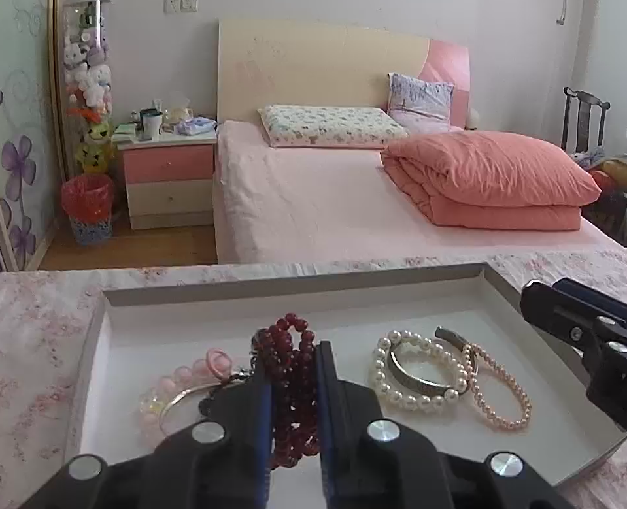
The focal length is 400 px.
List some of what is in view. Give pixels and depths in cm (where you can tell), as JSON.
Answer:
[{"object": "dark red bead bracelet", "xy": [293, 399]}, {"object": "bed", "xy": [329, 197], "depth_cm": 130.9}, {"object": "white tray", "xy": [297, 288], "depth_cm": 30.4}, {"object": "folded orange quilt", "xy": [485, 176], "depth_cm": 112.1}, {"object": "pink pearl strand", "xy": [499, 393]}, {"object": "thin silver bangle", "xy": [179, 393]}]

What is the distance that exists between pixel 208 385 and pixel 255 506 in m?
0.18

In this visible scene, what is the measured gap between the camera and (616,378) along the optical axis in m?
0.08

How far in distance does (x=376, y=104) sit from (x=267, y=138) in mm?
737

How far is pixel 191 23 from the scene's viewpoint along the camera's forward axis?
1.75m

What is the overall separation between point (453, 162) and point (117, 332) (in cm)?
108.6

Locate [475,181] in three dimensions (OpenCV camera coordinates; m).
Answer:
(0.482, -0.217, 1.113)

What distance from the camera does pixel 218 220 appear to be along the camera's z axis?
158.1cm

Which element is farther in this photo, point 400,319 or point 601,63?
point 601,63

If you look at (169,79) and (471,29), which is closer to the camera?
(169,79)

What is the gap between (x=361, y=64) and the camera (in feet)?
6.63

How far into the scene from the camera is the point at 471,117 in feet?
7.62

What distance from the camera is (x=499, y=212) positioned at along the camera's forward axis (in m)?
1.17

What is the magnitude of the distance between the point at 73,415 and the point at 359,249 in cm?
91.6

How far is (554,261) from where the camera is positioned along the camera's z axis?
0.44 meters

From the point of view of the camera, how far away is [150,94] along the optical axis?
6.166 ft

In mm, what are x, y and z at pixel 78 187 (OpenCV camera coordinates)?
(-1123, -323, 1672)

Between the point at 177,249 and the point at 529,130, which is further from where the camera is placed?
the point at 529,130
